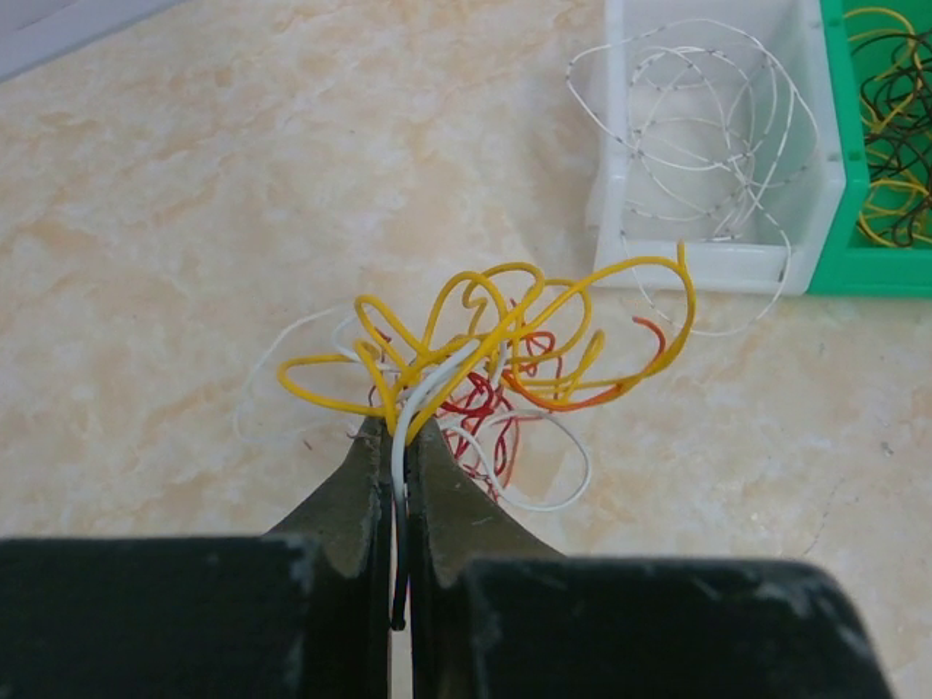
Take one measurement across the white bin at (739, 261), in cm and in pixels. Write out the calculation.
True size ≈ 12.4 cm
Edge pixels: (600, 147), (839, 147)
Size in pixels = 839 - 600 = 239 px
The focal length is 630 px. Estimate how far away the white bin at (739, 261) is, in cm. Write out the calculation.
Depth = focal length * true size / size in pixels = 630 * 12.4 / 239 = 32.7 cm
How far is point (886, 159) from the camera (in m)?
0.380
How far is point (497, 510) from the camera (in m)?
0.089
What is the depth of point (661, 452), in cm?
36.4
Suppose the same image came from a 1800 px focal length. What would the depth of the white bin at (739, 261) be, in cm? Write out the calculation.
Depth = focal length * true size / size in pixels = 1800 * 12.4 / 239 = 93.4 cm
